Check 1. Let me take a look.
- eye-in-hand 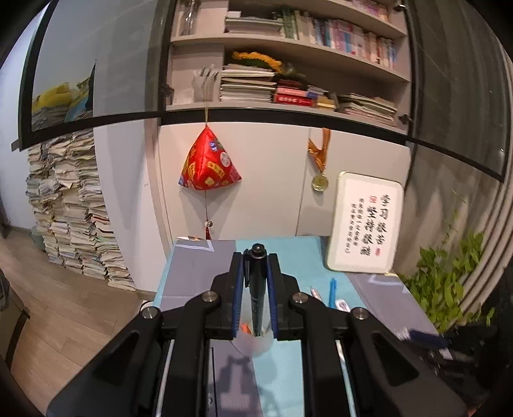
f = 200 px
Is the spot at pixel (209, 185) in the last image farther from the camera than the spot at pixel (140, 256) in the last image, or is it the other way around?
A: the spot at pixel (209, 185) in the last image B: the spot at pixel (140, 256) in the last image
B
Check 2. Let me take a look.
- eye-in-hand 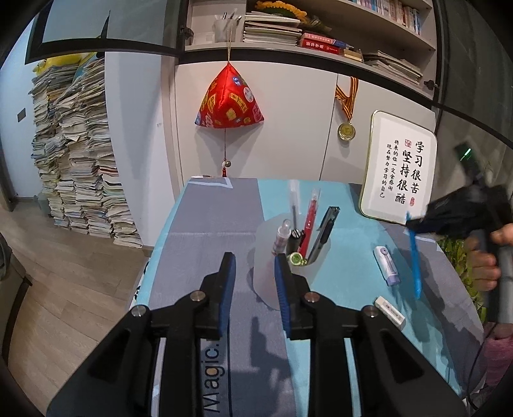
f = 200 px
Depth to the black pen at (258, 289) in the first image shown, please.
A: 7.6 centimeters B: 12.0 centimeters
B
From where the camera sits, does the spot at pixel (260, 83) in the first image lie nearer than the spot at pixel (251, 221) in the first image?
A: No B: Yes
B
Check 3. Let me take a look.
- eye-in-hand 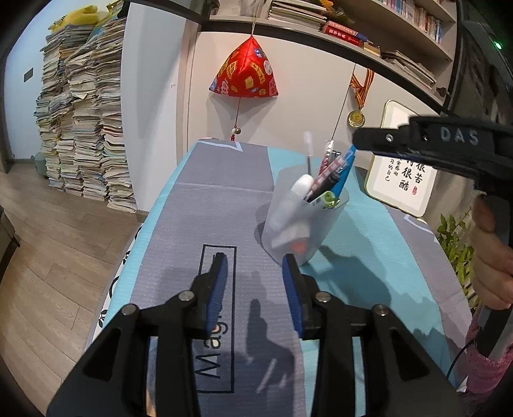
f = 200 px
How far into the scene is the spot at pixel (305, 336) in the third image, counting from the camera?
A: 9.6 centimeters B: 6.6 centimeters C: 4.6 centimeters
B
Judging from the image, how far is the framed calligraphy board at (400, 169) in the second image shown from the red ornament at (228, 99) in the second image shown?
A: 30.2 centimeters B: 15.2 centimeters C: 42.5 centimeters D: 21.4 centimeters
C
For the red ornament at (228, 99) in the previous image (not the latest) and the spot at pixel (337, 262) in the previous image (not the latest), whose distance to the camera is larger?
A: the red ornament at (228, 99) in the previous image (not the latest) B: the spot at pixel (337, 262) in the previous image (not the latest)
A
